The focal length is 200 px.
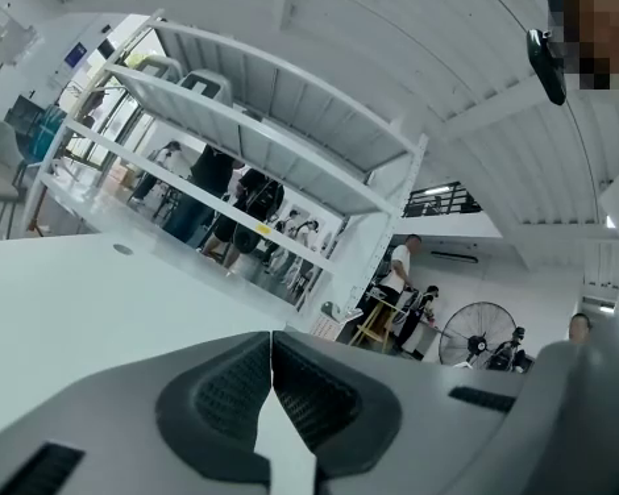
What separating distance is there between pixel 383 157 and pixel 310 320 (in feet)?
4.249

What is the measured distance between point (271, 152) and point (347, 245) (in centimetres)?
84.0

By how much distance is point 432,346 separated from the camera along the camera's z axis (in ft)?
12.930

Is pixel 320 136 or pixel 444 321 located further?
pixel 444 321

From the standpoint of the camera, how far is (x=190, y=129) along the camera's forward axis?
1271 millimetres

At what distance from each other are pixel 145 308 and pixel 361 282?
1007 millimetres

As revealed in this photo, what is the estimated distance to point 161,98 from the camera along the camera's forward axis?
0.869m

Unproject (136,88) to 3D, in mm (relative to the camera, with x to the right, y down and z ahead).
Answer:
(-1127, -1095, 795)

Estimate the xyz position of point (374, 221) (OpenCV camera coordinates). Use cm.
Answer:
(41.9, -16.1, 127.5)

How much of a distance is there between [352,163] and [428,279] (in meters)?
4.529

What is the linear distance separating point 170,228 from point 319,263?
132.4 cm

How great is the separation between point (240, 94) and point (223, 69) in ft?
0.873

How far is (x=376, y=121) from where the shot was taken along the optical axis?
1045 millimetres

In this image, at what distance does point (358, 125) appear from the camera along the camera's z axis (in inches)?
46.35

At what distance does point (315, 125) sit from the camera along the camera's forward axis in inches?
54.19

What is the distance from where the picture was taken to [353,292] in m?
1.100

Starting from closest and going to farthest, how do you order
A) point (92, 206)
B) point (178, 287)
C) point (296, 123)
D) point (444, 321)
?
point (178, 287) < point (92, 206) < point (296, 123) < point (444, 321)

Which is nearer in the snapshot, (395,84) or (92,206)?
(92,206)

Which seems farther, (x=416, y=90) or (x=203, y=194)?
(x=416, y=90)

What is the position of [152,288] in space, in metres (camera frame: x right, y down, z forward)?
(-0.348, 0.100, 0.359)

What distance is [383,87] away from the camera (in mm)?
1637

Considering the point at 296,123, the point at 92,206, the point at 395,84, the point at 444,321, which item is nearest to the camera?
the point at 92,206

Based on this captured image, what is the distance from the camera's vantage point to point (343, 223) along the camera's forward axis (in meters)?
1.671
